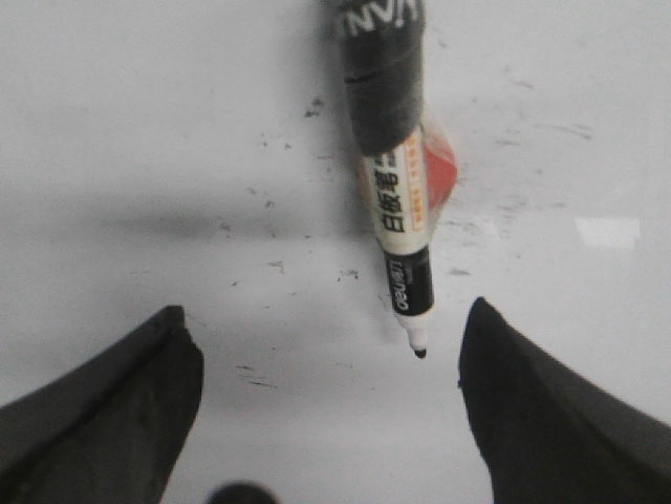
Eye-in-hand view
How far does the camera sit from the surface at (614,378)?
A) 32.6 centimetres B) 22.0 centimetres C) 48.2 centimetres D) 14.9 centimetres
B)
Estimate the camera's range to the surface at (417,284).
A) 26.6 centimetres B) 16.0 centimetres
B)
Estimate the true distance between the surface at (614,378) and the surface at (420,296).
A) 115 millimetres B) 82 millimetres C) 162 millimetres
A)
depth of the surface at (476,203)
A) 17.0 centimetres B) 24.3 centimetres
A)
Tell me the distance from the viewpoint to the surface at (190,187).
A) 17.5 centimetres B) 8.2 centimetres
A)
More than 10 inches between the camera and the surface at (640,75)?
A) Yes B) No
B)
